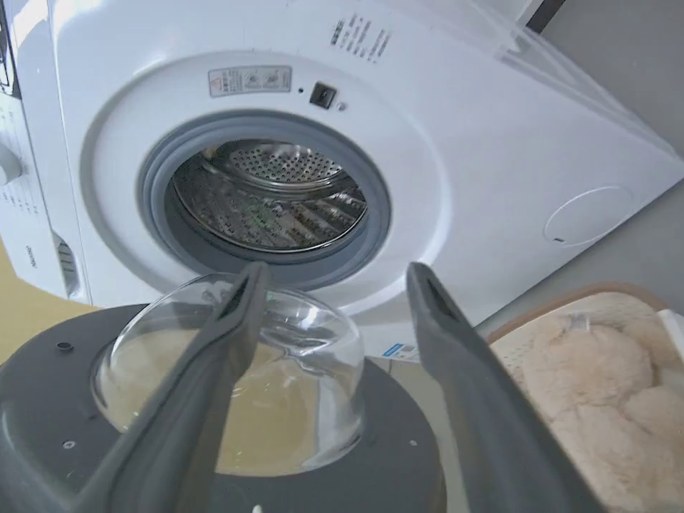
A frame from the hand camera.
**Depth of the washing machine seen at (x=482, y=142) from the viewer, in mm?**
366

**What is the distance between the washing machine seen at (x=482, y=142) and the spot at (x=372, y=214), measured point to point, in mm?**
159

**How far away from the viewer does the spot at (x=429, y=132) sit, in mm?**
355

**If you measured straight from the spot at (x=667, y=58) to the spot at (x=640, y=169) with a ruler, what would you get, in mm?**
245

